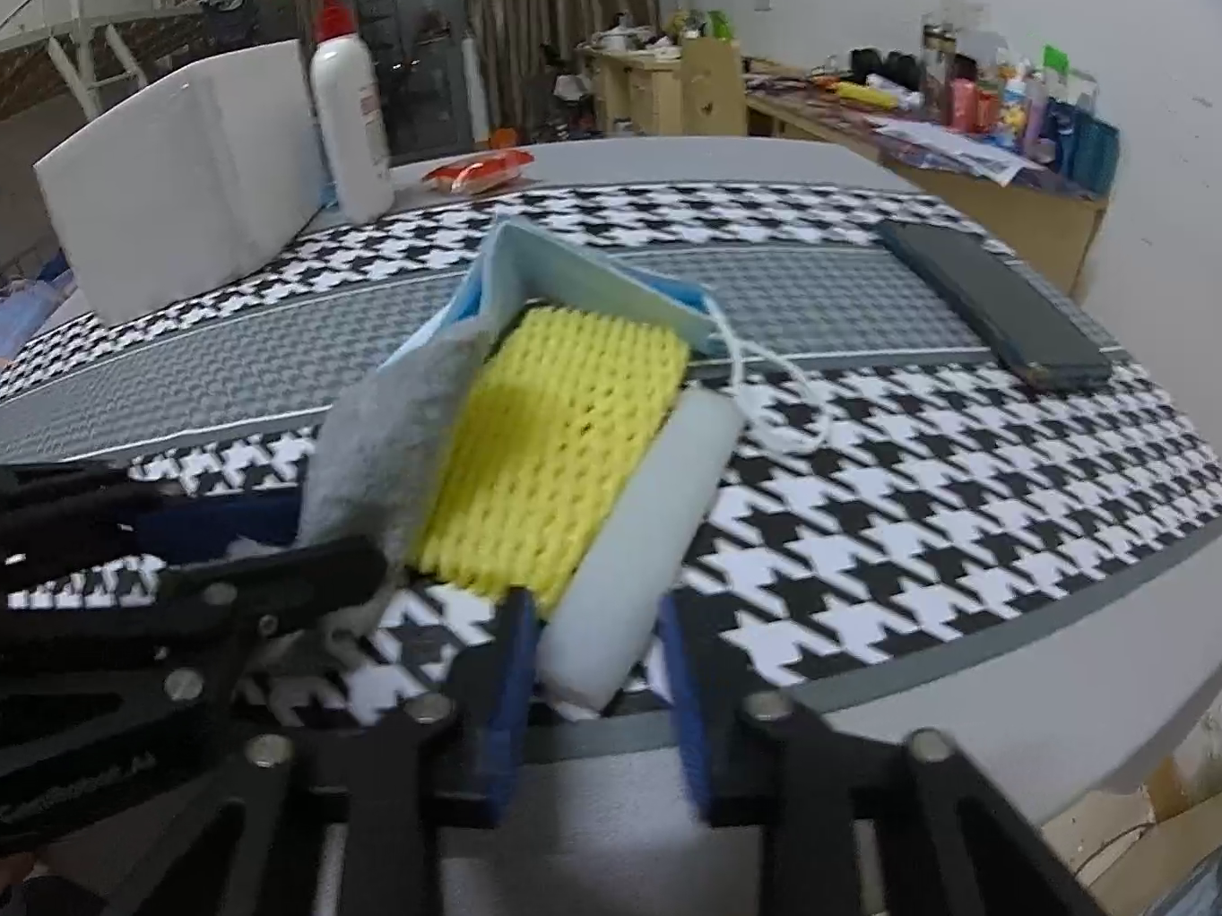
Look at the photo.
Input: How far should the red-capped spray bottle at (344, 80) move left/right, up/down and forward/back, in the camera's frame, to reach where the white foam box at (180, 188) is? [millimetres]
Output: left: 97 mm, then down: 80 mm, then back: 30 mm
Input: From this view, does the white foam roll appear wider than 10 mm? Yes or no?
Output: yes
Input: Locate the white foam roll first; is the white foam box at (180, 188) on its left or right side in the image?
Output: left
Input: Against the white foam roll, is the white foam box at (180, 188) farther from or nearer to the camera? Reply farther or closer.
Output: farther
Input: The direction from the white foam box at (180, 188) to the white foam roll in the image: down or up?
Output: down
